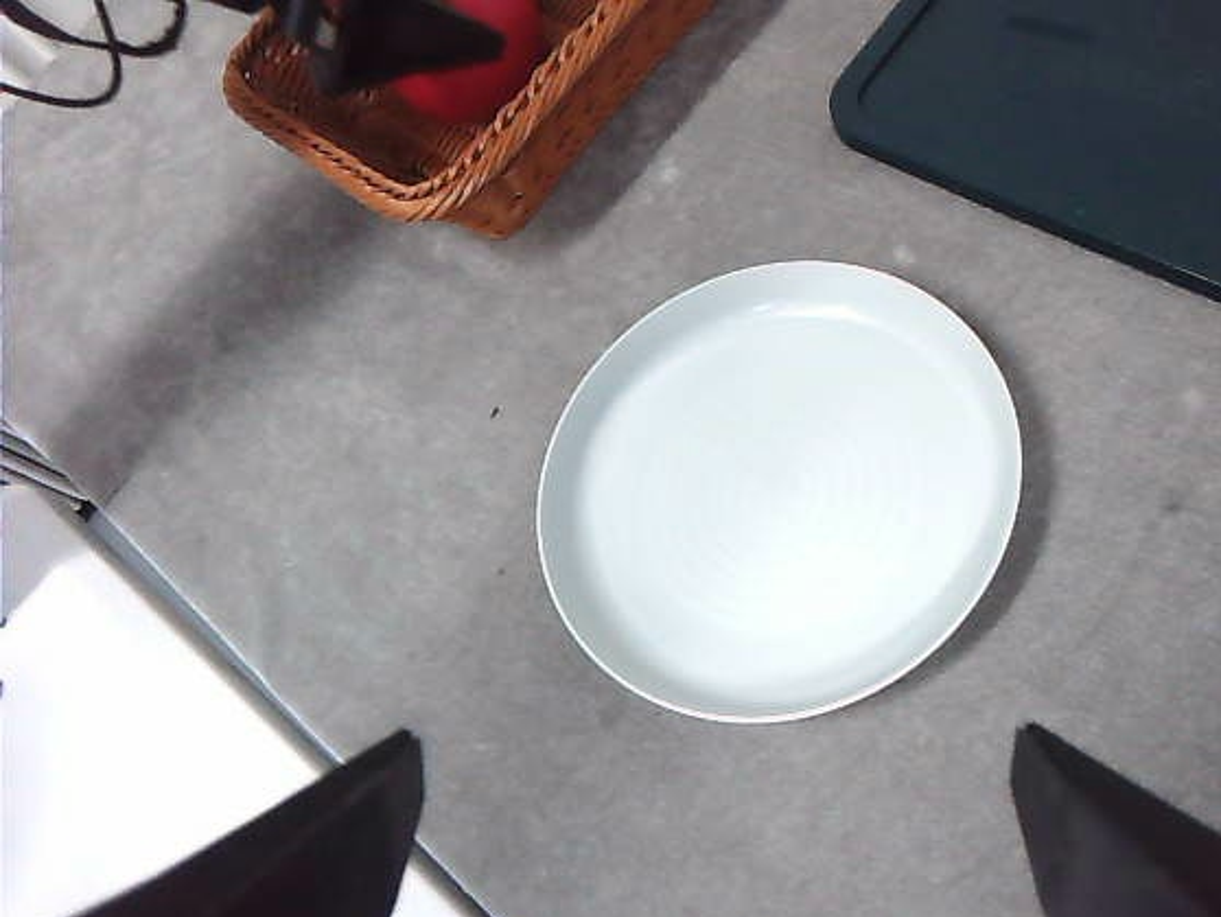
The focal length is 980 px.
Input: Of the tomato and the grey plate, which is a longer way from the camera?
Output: The tomato.
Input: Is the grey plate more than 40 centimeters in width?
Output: No.
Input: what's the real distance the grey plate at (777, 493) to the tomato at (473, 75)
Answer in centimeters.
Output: 24.8 centimeters.
